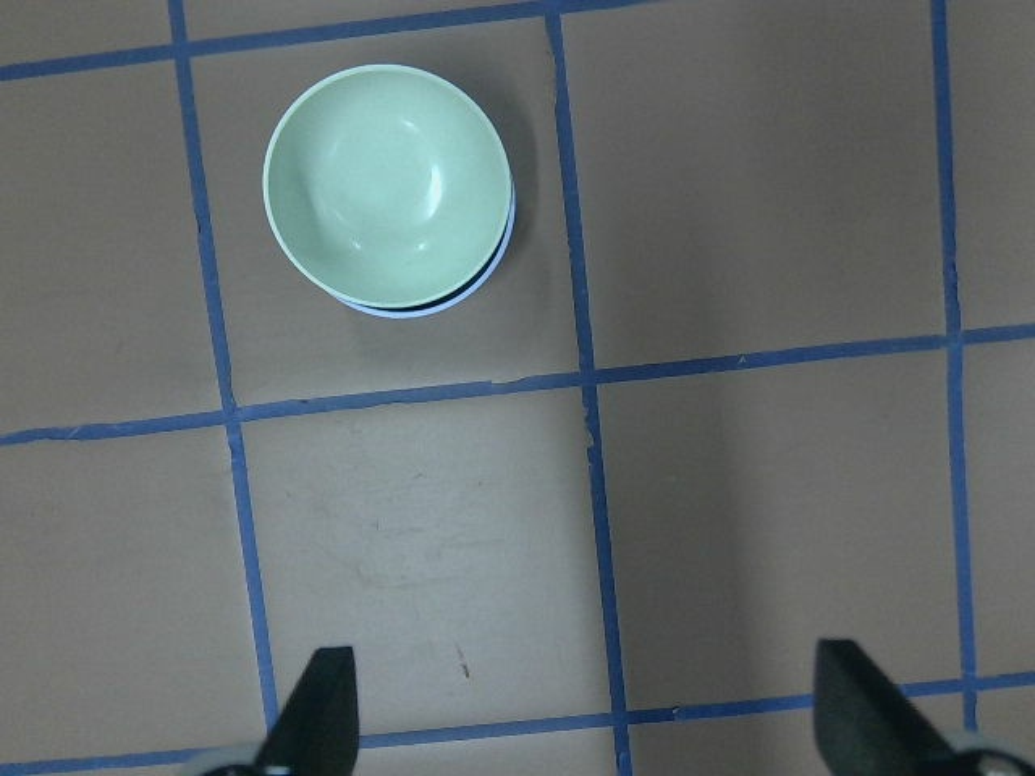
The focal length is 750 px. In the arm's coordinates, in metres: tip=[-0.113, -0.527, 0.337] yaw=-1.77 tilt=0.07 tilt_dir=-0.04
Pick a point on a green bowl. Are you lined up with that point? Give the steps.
Green bowl: at (385, 170)
Going straight down, the gripper lands at: (550, 454)
Gap right in the picture ≈ -0.102 m
Gap up in the picture ≈ 0.186 m
Picture right, in the arm's axes = (cos(yaw), sin(yaw)) = (cos(-1.77), sin(-1.77)) = (-0.198, -0.980)
Picture up, in the arm's axes = (-sin(yaw), cos(yaw)) = (0.980, -0.198)
Move = gap right × picture right + gap up × picture up = -0.102 × (-0.198, -0.980) + 0.186 × (0.980, -0.198) = (0.202, 0.063) m
Goal = tip + move = (-0.113, -0.527) + (0.202, 0.063) = (0.089, -0.464) m
Distance to move = √(0.202² + 0.063²) = 0.212 m
Lined up (within 0.02 m)? 0.212 ≥ 0.02, so no
